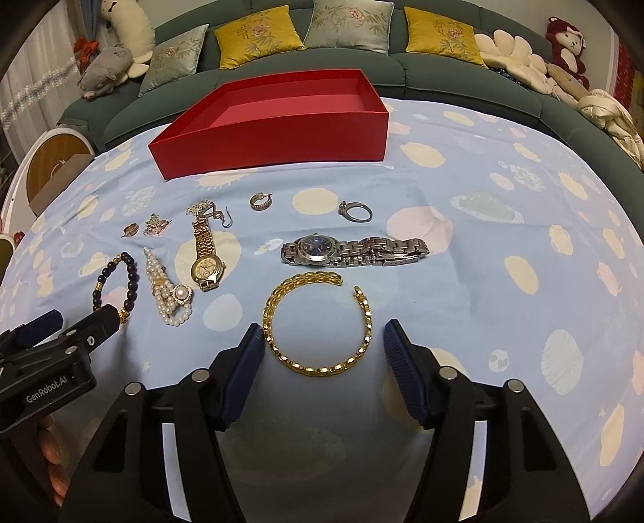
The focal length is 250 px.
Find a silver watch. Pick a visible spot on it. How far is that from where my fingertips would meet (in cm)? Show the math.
Where the fingertips would meet: pixel (324, 329), depth: about 12.9 cm
Silver watch: pixel (314, 249), depth: about 15.3 cm
Ahead = object depth - fingertip depth = 15.3 - 12.9 = 2.4 cm
Right of the fingertips: about -0.6 cm
Down from the fingertips: about -4.3 cm
Total distance = sqrt(ahead^2 + right^2 + down^2) = sqrt(2.4^2 + (-0.6)^2 + (-4.3)^2) = 5.0 cm
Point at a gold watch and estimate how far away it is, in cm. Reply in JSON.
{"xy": [206, 271], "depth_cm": 14.7}
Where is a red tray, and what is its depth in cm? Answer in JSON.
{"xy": [329, 115], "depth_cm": 17.8}
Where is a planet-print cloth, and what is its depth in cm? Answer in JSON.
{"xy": [526, 287], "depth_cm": 12.6}
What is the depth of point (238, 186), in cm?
19.9
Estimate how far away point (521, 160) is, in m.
0.224
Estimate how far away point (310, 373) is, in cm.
11.0
